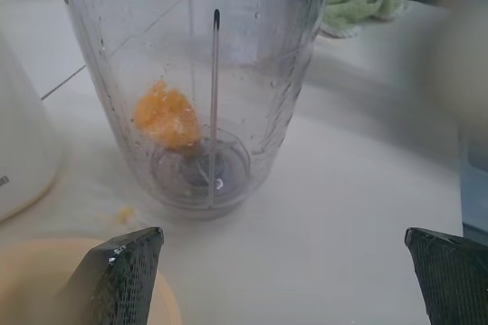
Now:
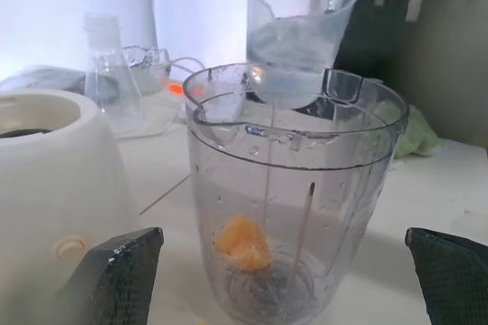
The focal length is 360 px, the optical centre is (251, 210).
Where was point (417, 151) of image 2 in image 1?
[378, 14]
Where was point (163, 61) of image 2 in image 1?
out of view
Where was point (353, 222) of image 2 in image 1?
[293, 83]
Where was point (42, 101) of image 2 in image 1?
out of view
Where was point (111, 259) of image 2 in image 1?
on the gripper
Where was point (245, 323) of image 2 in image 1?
[177, 207]
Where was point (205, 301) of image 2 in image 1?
[131, 184]
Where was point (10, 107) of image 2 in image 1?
out of view
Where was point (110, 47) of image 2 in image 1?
out of view
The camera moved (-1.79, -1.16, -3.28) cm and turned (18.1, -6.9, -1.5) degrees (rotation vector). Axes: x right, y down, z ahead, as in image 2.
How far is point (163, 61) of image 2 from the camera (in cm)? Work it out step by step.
In image 1: out of view, so can't triangulate
Estimated depth ≈ 76.5 cm
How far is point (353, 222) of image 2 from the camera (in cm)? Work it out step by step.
In image 1: (293, 83)
Lens distortion: small
Corrected for the turn = (293, 83) rotated by (-18.1, 6.9, 1.5) degrees = (336, 202)
Shift in y = 202 − 222 = -20 px
Pixels from centre = 202 − 210 = -8 px
Depth = (focal length × move down − pixels from centre × move ahead) ÷ shift = (360 × (-1.16) − (-8) × (-3.28)) ÷ (-20) = (-417.6 − 26.24) ÷ (-20) = -443.84 ÷ (-20) = 22.2 cm
